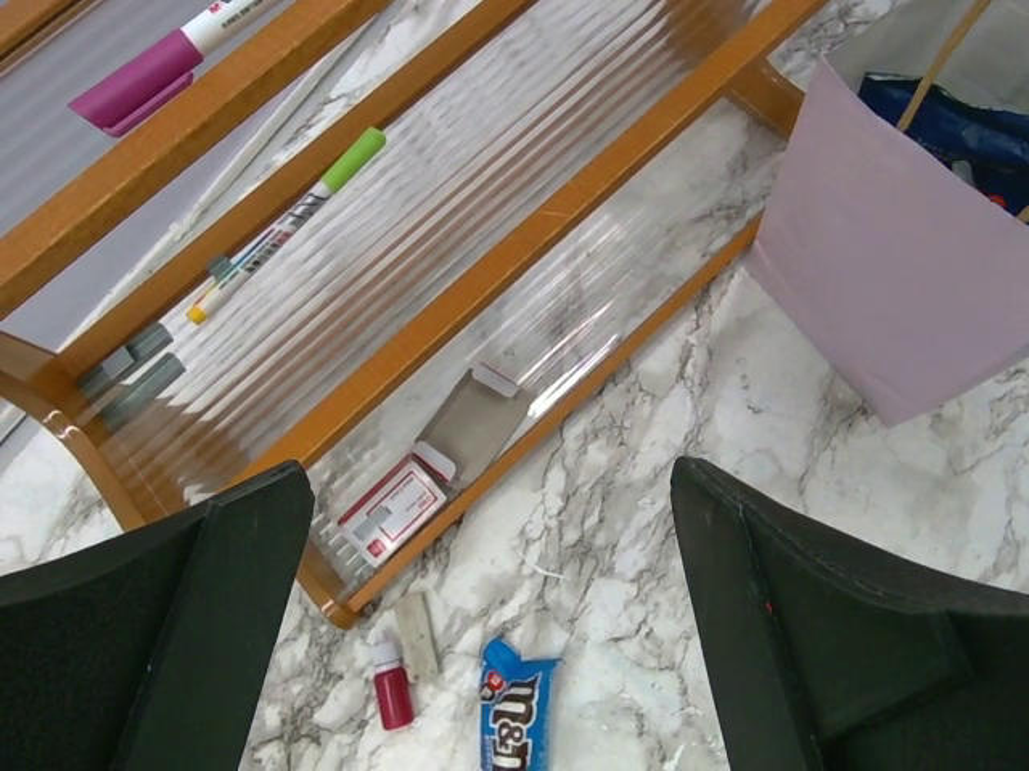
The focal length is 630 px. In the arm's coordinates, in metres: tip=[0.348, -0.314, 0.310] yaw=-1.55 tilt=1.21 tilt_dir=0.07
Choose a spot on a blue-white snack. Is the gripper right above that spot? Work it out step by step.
Blue-white snack: at (516, 686)
Going straight down, the gripper lands at: (567, 563)
Error right in the image ~ -0.032 m
Error up in the image ~ -0.073 m
Image right, in the arm's axes = (cos(yaw), sin(yaw)) = (cos(-1.55), sin(-1.55)) = (0.021, -1.000)
Image up, in the arm's axes = (-sin(yaw), cos(yaw)) = (1.000, 0.021)
Move = error right * image right + error up * image up = -0.032 * (0.021, -1.000) + (-0.073) * (1.000, 0.021) = (-0.074, 0.030) m
Target = tip + move = (0.348, -0.314) + (-0.074, 0.030) = (0.274, -0.284) m
Distance to move = sqrt((-0.074)**2 + 0.030**2) = 0.080 m
Lined up (within 0.02 m)? 0.080 >= 0.02, so no
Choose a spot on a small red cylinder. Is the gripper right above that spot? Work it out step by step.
Small red cylinder: at (391, 678)
Going straight down, the gripper lands at: (567, 563)
Error right in the image ~ -0.112 m
Error up in the image ~ -0.070 m
Image right, in the arm's axes = (cos(yaw), sin(yaw)) = (cos(-1.55), sin(-1.55)) = (0.021, -1.000)
Image up, in the arm's axes = (-sin(yaw), cos(yaw)) = (1.000, 0.021)
Move = error right * image right + error up * image up = -0.112 * (0.021, -1.000) + (-0.070) * (1.000, 0.021) = (-0.072, 0.111) m
Target = tip + move = (0.348, -0.314) + (-0.072, 0.111) = (0.276, -0.203) m
Distance to move = sqrt((-0.072)**2 + 0.111**2) = 0.132 m
Lined up (within 0.02 m)? 0.132 >= 0.02, so no
